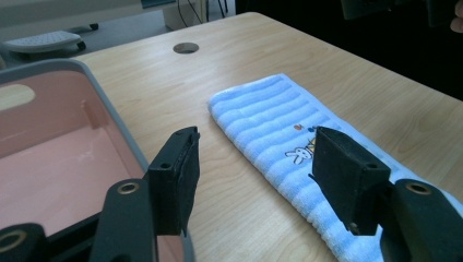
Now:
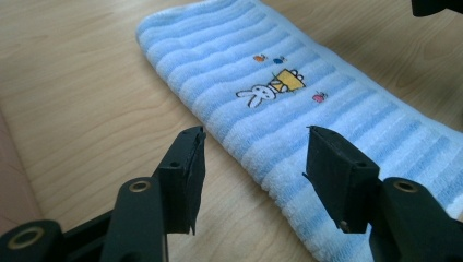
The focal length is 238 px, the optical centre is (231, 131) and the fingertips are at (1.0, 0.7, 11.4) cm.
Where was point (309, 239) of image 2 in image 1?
[341, 255]
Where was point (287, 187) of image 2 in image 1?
[325, 219]
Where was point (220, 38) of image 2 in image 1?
[268, 110]
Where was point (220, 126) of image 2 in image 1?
[276, 176]
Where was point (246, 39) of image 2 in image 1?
[287, 112]
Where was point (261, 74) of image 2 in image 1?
[300, 140]
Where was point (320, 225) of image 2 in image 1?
[349, 245]
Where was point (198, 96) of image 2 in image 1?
[259, 154]
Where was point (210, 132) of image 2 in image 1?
[267, 180]
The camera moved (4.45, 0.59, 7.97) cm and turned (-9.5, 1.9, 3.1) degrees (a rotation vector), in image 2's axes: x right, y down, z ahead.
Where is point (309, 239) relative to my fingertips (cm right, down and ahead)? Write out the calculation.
Match in image 1: (341, 255)
Lens distortion: small
With the camera's turn undone = (341, 255) rotated by (9.5, -1.9, -3.1) degrees = (330, 202)
Parallax in y = 202 - 239 = -37 px
Pixels from centre = 202 - 131 = 71 px
Depth = (focal length * move down - pixels from centre * move ahead) / parallax = (238 * 0.59 - 71 * 7.97) / (-37) = (140.42 - 565.87) / (-37) = -425.45 / (-37) = 11.5 cm
Right of the camera = (x - centre x) * depth / focal length = (309 - 231) * 11.5 / 238 = 3.8 cm
Down from the camera = (y - centre y) * depth / focal length = (239 - 131) * 11.5 / 238 = 5.2 cm
From the fingertips = (right, down, depth) - fingertips = (3.8, 5.2, 11.5) - (1.0, 0.7, 11.4) = (2.8, 4.5, 0.1) cm
Between the fingers? no
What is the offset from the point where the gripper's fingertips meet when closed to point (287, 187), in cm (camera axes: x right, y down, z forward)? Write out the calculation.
Match in image 1: (325, 219)
Lens distortion: small
With the camera's turn undone = (325, 219) rotated by (9.5, -1.9, -3.1) degrees = (315, 171)
Parallax in x = 315 - 287 = 28 px
Pixels from centre = 315 - 231 = 84 px
Depth = (focal length * move right - pixels from centre * move ahead) / parallax = (238 * 4.45 - 84 * 7.97) / 28 = (1059.1 - 669.48) / 28 = 389.62 / 28 = 13.9 cm
Right of the camera = (x - centre x) * depth / focal length = (287 - 231) * 13.9 / 238 = 3.3 cm
Down from the camera = (y - centre y) * depth / focal length = (187 - 131) * 13.9 / 238 = 3.3 cm
From the fingertips = (right, down, depth) - fingertips = (3.3, 3.3, 13.9) - (1.0, 0.7, 11.4) = (2.3, 2.6, 2.5) cm
Between the fingers? no
